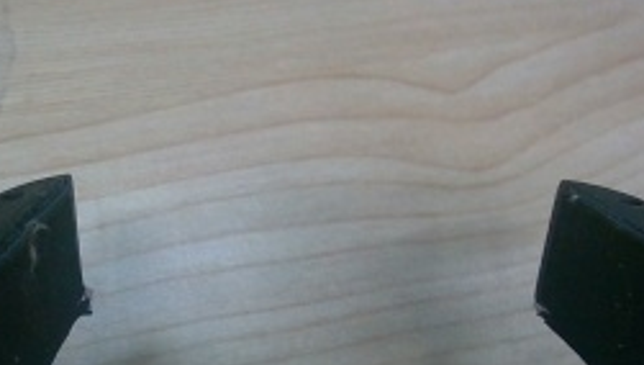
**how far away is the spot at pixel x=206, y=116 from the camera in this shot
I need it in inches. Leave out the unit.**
5.6

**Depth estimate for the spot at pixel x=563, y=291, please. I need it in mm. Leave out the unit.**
96

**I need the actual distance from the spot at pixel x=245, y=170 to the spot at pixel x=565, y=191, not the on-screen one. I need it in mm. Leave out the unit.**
70

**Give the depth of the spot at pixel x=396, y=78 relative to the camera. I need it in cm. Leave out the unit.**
15.5

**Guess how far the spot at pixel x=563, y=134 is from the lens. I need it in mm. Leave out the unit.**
149

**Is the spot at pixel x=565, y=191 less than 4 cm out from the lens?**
No.

